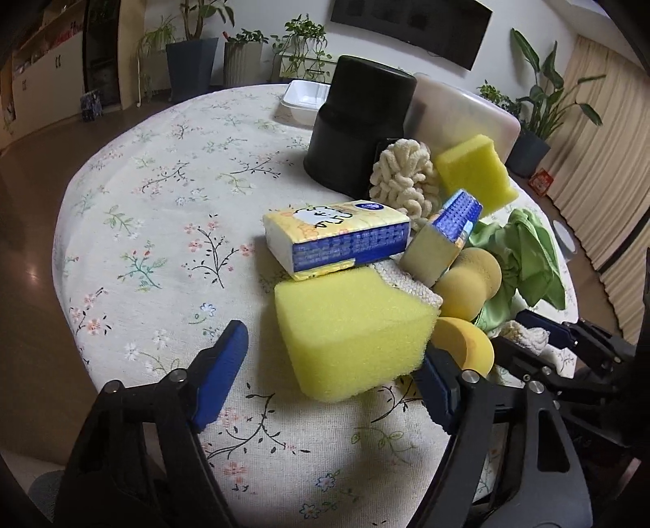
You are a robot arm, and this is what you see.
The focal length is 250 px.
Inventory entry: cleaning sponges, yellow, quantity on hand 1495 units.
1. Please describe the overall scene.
A table with a floral cloth stands in an indoor room and holds a cluster of sponges, containers and other household items. Black gripper parts with blue tips extend into the foreground. Potted plants, a wall-mounted screen and a beige curtain are visible in the background.
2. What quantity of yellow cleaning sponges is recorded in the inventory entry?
The inventory entry records 1495 units.
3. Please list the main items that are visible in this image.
The image shows yellow sponges, a small printed box, a black container, a translucent container, a looped cream item, green fabric, potted plants and a wall-mounted screen.
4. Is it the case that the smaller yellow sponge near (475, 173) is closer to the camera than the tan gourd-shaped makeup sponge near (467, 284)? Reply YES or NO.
NO
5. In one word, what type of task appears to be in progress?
Sorting
